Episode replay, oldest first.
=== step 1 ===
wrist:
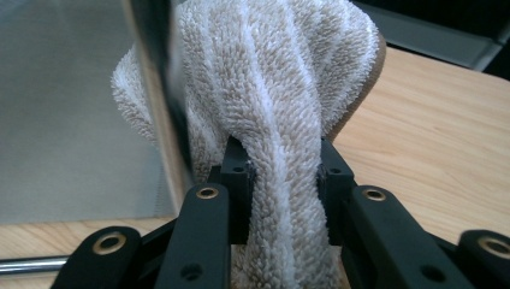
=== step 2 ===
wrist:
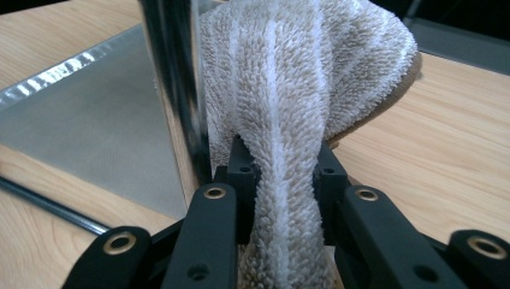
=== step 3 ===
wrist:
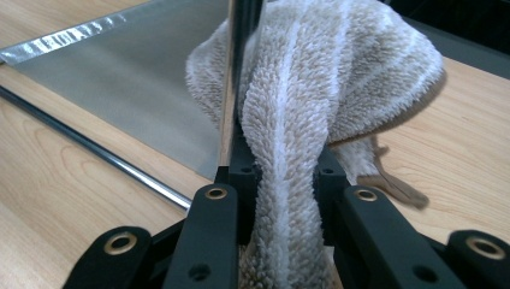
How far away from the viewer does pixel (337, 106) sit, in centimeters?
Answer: 10.1 cm.
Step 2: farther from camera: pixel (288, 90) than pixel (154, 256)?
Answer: Yes.
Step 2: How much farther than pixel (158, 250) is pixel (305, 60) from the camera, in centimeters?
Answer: 3.3 cm.
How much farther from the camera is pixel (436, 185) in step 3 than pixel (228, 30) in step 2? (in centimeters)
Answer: 10.9 cm.
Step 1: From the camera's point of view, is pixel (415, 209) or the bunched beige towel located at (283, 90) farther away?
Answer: Pixel (415, 209).
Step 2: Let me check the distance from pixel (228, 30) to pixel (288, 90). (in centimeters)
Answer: 4.1 cm.
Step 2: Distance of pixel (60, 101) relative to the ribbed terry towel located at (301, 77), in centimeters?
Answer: 26.3 cm.
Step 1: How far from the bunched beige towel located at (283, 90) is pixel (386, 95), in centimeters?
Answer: 25.2 cm.
